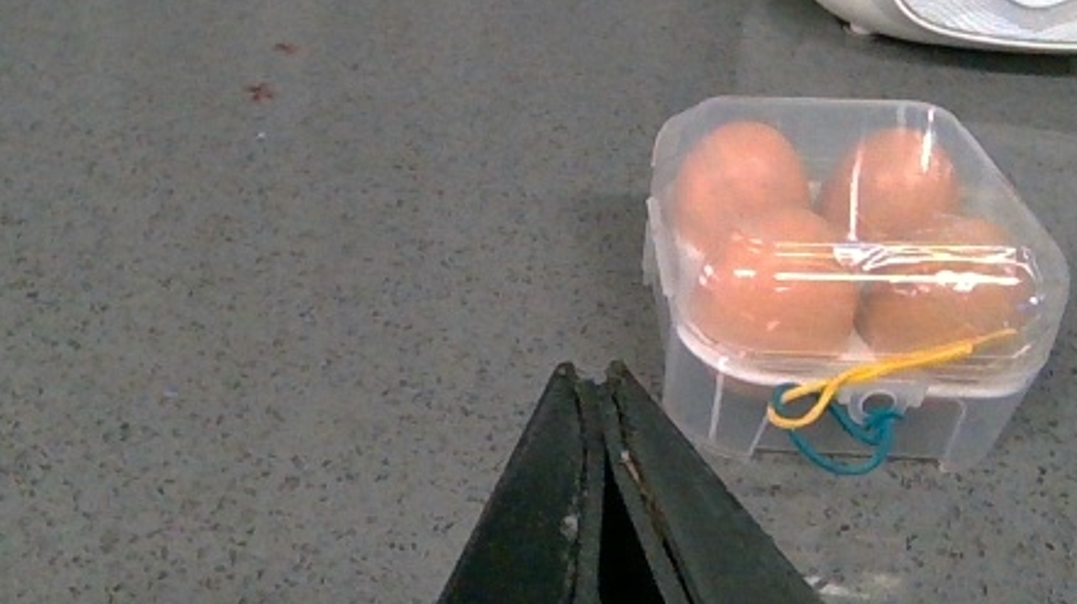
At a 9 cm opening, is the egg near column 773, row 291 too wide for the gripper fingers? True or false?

false

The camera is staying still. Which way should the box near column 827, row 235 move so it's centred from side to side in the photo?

left

